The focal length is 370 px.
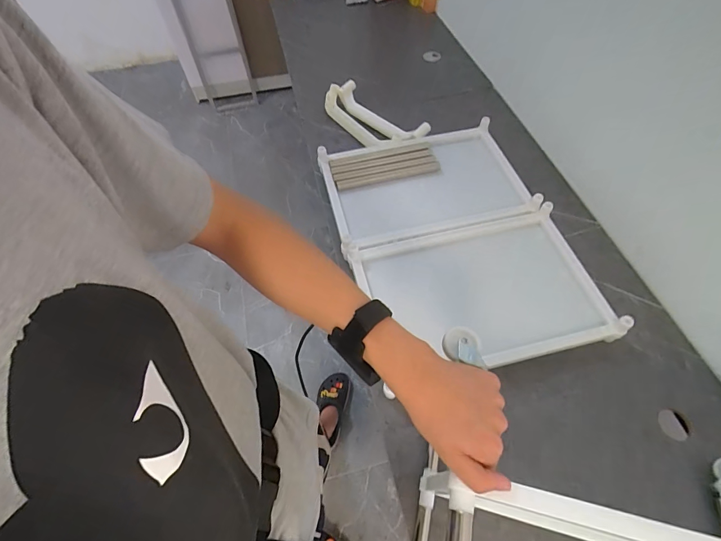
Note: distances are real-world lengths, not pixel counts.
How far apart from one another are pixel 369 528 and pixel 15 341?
4.148 feet

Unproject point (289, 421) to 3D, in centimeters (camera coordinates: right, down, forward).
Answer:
(-8.0, 17.1, 42.3)

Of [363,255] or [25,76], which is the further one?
[363,255]

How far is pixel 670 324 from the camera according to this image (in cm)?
71.1

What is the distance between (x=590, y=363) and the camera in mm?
684

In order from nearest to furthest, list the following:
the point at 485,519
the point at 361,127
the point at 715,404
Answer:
1. the point at 485,519
2. the point at 715,404
3. the point at 361,127

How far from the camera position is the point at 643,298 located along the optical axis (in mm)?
741

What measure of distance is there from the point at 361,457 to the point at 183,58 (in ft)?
6.47

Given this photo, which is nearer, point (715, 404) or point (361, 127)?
point (715, 404)

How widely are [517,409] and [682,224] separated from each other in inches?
33.36

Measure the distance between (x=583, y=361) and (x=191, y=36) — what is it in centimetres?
202.7

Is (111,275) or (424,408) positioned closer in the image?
(111,275)

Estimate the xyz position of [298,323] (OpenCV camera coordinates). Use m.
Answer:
(-0.239, 0.204, 1.434)

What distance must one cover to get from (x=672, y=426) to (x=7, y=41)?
0.91 m

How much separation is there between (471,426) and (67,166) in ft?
1.12

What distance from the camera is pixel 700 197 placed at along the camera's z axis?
3.340 feet

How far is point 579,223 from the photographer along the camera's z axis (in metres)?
0.86

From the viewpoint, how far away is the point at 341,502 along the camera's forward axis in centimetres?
118.5

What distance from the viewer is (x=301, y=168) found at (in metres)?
1.81

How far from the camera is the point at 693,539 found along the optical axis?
305mm

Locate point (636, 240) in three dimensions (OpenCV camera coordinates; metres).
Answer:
(0.872, -0.094, 1.182)

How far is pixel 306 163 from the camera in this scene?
1.77 m

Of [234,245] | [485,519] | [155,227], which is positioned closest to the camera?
[155,227]
